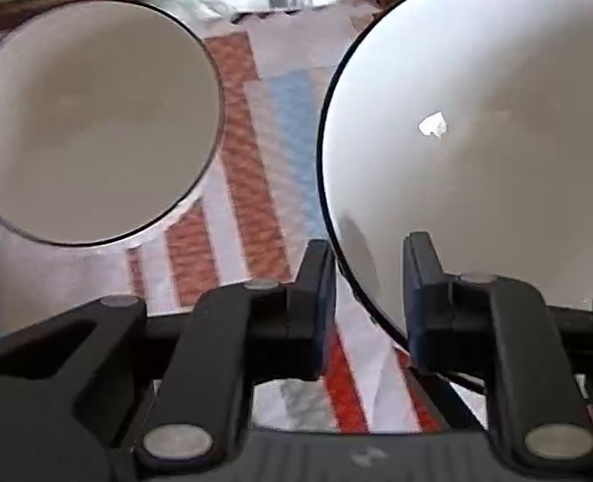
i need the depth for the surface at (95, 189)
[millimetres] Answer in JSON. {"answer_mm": 291}
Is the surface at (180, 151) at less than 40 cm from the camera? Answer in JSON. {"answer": true}
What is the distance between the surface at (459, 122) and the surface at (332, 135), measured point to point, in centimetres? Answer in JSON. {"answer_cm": 4.5}
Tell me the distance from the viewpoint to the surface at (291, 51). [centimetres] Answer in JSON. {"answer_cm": 34.1}
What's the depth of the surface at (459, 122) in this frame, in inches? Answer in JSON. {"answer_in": 7.0}
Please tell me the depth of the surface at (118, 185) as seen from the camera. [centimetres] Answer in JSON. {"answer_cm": 29.2}
